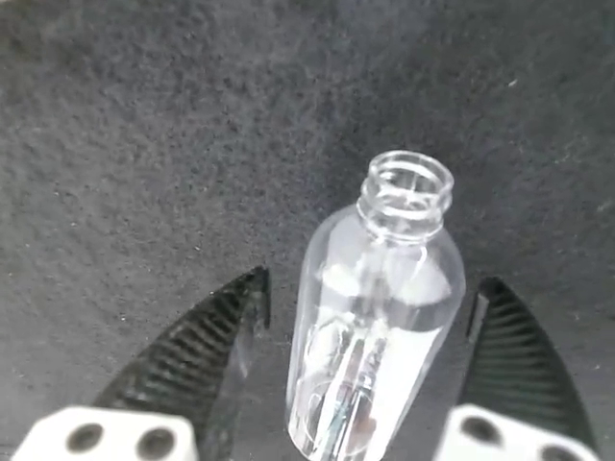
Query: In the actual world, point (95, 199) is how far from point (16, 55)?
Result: 4.6 cm
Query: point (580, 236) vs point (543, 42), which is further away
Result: point (580, 236)
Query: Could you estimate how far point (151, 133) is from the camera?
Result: 12.4 cm
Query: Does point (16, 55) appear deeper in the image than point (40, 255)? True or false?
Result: false
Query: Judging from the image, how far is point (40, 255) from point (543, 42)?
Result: 17.4 cm
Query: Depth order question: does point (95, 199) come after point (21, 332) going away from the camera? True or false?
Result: false
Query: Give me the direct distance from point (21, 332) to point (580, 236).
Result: 22.7 cm
